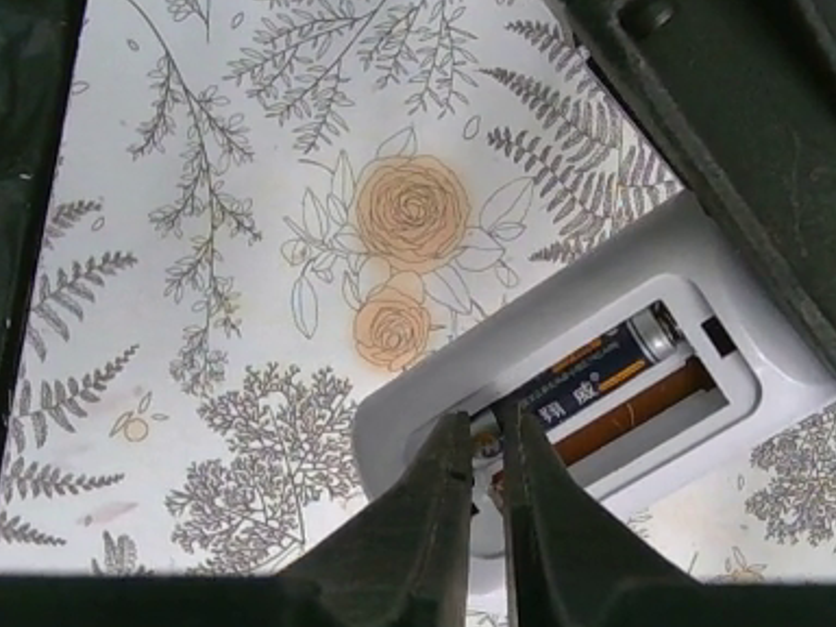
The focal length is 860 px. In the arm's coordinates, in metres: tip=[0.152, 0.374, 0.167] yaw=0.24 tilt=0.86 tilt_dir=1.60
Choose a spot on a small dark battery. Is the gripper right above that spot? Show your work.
Small dark battery: at (638, 342)
Where the gripper would land: (486, 428)
Gap right in the picture ≈ 0.024 m
Gap up in the picture ≈ 0.016 m
Picture right, in the arm's axes = (cos(yaw), sin(yaw)) = (cos(0.24), sin(0.24)) = (0.971, 0.238)
Picture up, in the arm's axes = (-sin(yaw), cos(yaw)) = (-0.238, 0.971)
Move = gap right × picture right + gap up × picture up = 0.024 × (0.971, 0.238) + 0.016 × (-0.238, 0.971) = (0.019, 0.021) m
Goal = tip + move = (0.152, 0.374) + (0.019, 0.021) = (0.171, 0.395) m
Distance to move = √(0.019² + 0.021²) = 0.028 m
Lined up (within 0.02 m)? 0.028 ≥ 0.02, so no
